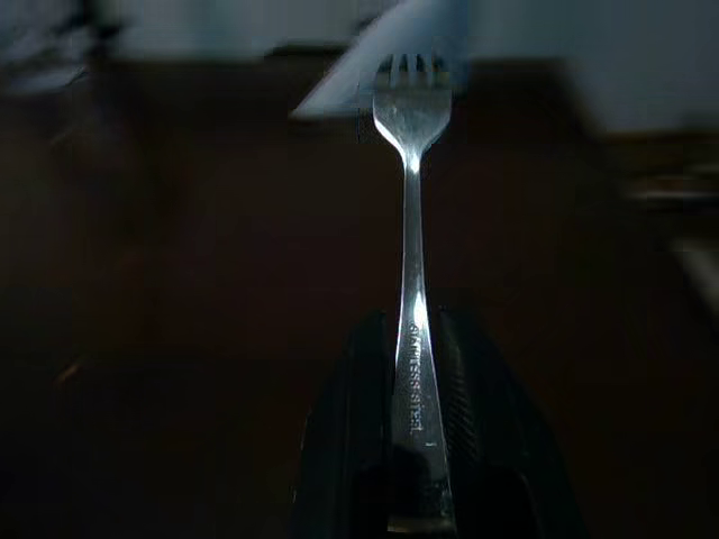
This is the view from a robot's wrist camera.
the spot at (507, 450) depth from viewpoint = 6.8 cm
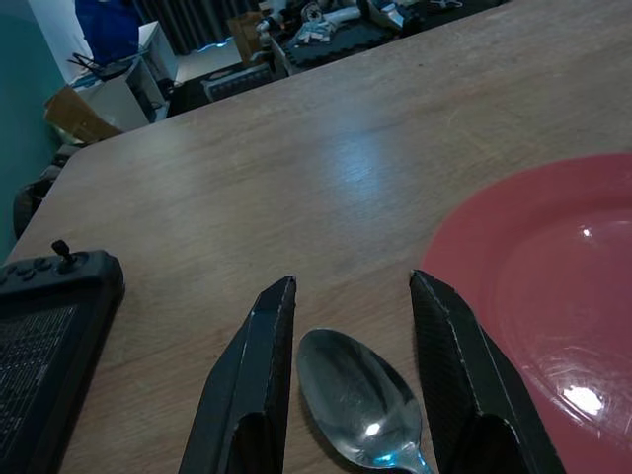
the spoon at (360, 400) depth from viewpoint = 15.9 cm
